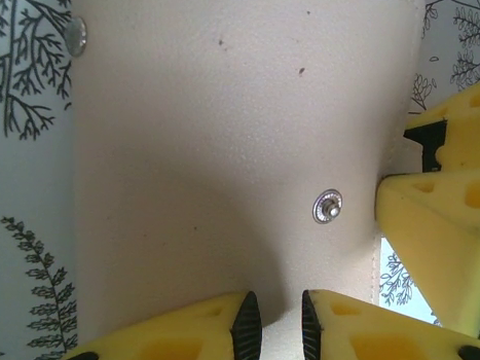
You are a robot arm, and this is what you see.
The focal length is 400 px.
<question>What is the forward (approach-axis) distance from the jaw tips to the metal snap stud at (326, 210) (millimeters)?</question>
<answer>11 millimeters</answer>
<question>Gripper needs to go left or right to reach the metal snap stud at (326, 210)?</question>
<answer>right</answer>
